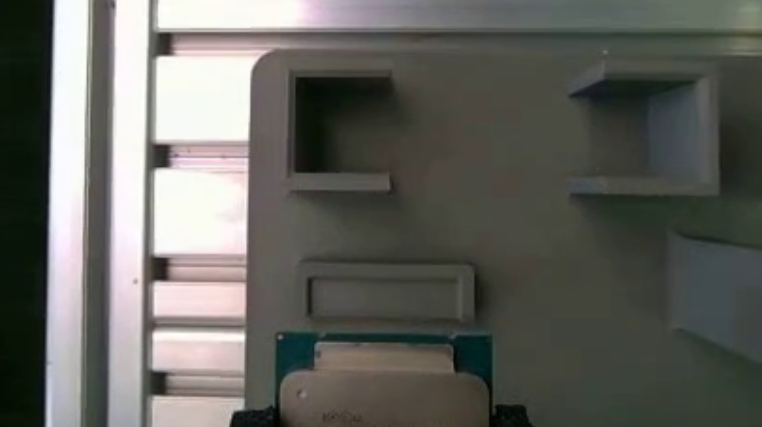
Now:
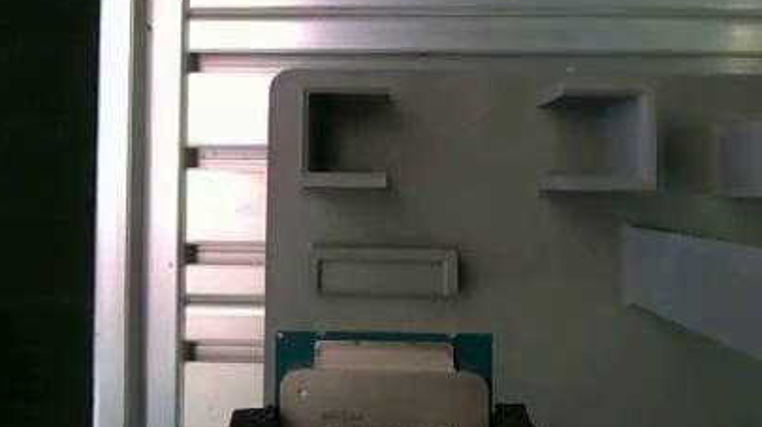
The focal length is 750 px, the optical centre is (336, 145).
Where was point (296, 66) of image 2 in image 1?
[282, 48]
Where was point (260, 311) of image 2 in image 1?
[240, 336]
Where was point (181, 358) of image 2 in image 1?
[148, 390]
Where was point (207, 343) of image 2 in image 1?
[178, 373]
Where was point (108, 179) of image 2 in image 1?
[62, 181]
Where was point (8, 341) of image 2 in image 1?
out of view
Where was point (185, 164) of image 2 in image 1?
[153, 163]
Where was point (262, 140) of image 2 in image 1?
[243, 135]
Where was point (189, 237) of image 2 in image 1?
[157, 249]
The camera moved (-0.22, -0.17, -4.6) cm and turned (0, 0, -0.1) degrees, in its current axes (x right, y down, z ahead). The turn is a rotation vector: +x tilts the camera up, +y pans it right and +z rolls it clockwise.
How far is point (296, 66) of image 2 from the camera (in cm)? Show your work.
Same point in image 1: (282, 48)
Lens distortion: small
Corrected for the turn = (282, 48) rotated by (0, 0, 0.1) degrees = (282, 48)
Shift in y = 48 - 66 = -18 px
Pixels from centre = 48 - 145 = -97 px
Depth = (focal length * move down - pixels from centre * move ahead) / shift = (750 * (-0.17) - (-97) * (-4.6)) / (-18) = (-127.5 - 446.2) / (-18) = -573.7 / (-18) = 31.9 cm
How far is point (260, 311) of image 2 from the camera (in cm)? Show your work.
Same point in image 1: (240, 336)
Lens distortion: small
Corrected for the turn = (240, 336) rotated by (0, 0, 0.1) degrees = (240, 336)
Shift in y = 336 - 311 = 25 px
Pixels from centre = 336 - 145 = 191 px
Depth = (focal length * move down - pixels from centre * move ahead) / shift = (750 * (-0.17) - 191 * (-4.6)) / 25 = (-127.5 - (-878.6)) / 25 = 751.1 / 25 = 30.0 cm
